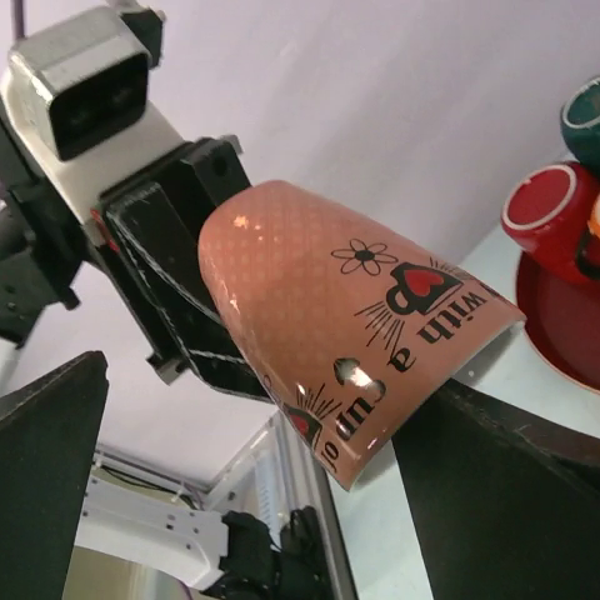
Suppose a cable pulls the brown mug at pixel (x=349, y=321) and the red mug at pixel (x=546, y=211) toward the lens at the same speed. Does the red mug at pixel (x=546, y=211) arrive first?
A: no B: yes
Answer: A
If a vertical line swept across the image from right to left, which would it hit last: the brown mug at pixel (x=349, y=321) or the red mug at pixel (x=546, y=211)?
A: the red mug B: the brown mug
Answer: B
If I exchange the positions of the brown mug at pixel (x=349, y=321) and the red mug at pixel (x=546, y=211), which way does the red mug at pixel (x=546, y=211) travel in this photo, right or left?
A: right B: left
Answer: B
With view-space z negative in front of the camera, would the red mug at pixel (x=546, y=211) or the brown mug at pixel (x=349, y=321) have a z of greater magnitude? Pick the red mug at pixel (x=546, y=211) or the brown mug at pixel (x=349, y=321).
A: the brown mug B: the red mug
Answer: B
